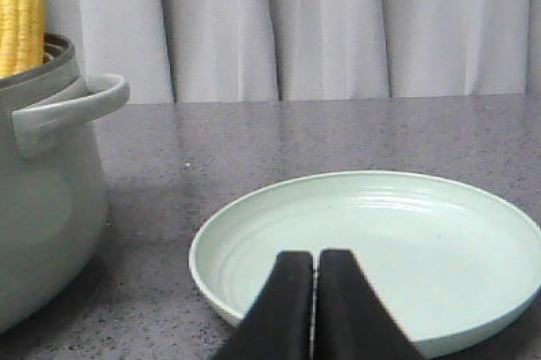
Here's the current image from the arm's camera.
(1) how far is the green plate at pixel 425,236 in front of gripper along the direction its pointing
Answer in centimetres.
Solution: ~26.3 cm.
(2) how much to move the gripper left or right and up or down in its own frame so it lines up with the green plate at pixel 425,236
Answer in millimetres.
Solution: 68 mm to the right, 139 mm down.
